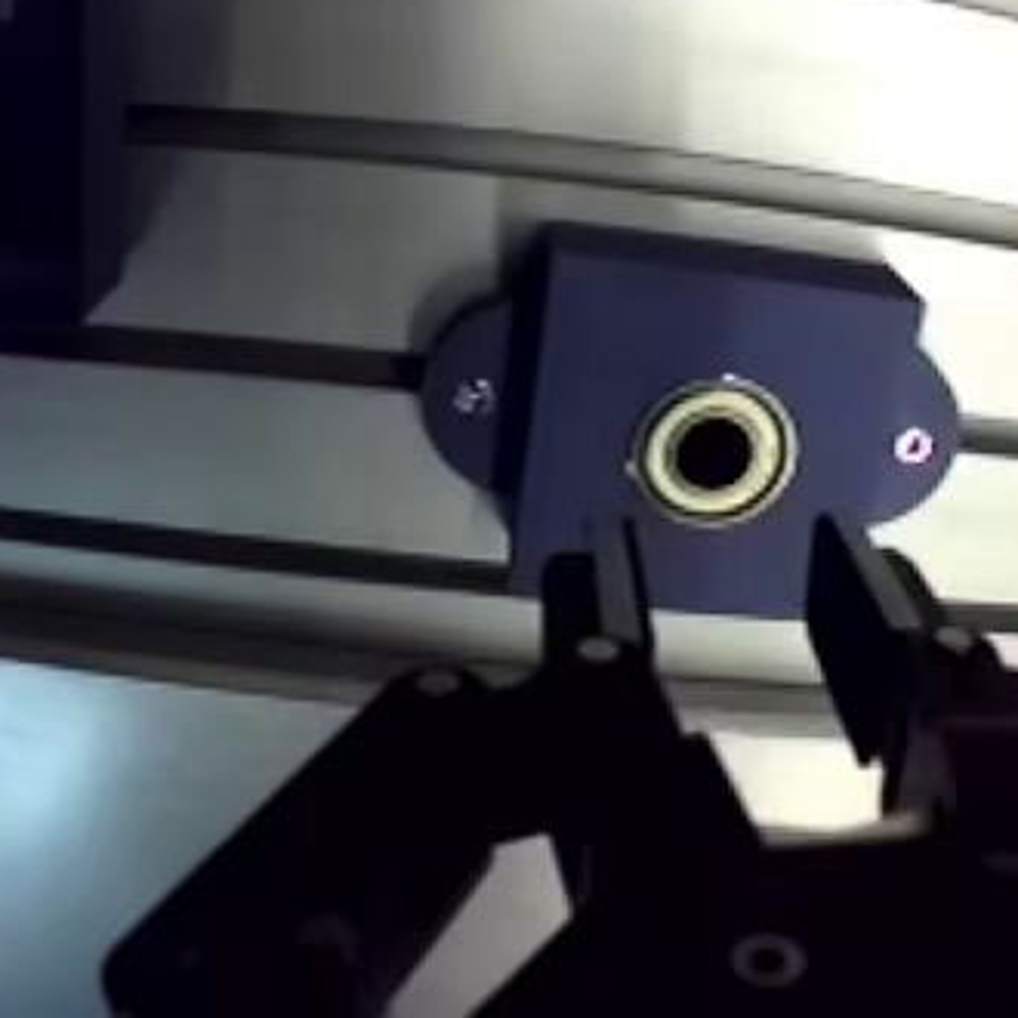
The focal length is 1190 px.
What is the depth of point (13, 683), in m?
0.277
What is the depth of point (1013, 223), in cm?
24.4
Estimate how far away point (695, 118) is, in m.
0.230
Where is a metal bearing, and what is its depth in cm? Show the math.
Pixel: (717, 448)
Opposite edges: (659, 508), (770, 396)
Size in the image = √((770 − 659)² + (508 − 396)²) = 158 px
True size ≈ 3.2 cm
Distance from the camera = focal length × true size / size in the image = 1190 × 3.2 / 158 = 24.1 cm
